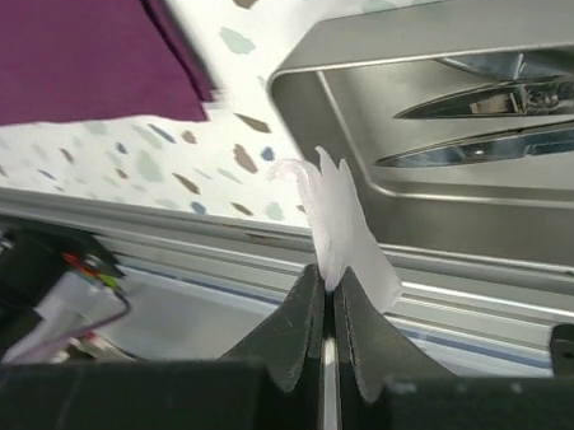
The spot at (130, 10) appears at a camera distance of 208 mm.
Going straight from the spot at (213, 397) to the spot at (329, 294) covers 86 mm.
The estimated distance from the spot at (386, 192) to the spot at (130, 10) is 132 mm.
